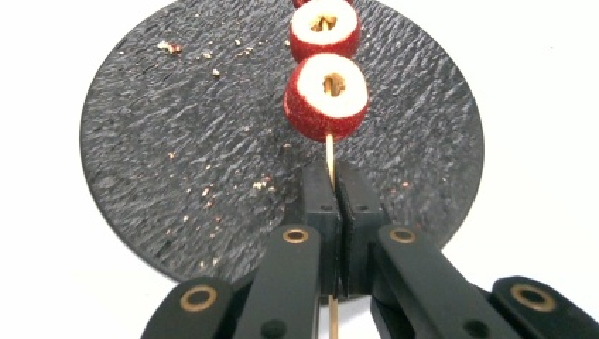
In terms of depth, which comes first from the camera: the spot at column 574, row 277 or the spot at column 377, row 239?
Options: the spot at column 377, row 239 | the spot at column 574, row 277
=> the spot at column 377, row 239
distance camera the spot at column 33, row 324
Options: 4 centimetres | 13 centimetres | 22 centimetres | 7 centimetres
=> 13 centimetres
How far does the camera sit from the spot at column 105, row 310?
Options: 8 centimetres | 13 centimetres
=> 13 centimetres
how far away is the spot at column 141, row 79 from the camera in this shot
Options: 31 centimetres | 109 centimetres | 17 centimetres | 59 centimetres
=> 17 centimetres
